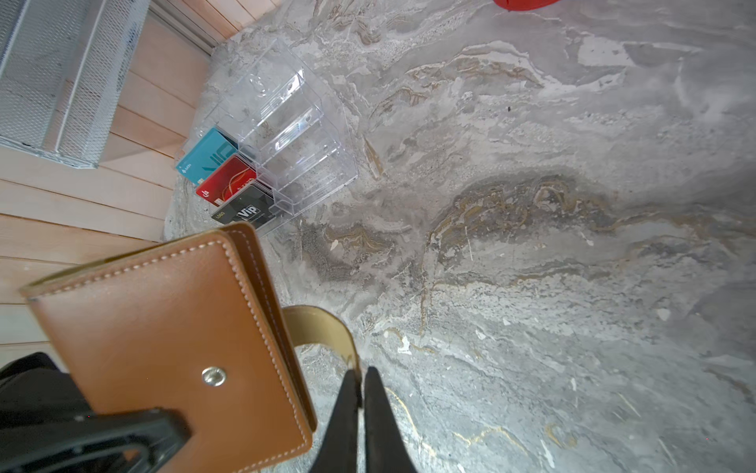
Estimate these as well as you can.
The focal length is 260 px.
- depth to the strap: 12 cm.
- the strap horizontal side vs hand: Left.
